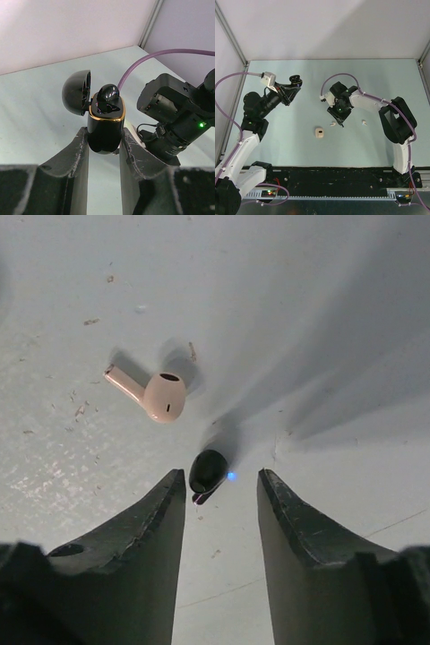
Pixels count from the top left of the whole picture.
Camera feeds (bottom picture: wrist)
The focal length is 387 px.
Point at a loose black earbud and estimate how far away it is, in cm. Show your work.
Pixel: (208, 470)
Opposite edges: (192, 490), (221, 455)
Size in the image = sqrt((221 - 192)**2 + (490 - 455)**2) = 45 px
True size ~ 1.9 cm
Depth = focal length * true size / size in the image = 387 * 1.9 / 45 = 16.3 cm
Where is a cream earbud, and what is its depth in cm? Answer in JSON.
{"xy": [153, 392], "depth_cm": 13.8}
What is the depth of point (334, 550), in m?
0.073
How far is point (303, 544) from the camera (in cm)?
7.6
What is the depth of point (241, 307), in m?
0.129
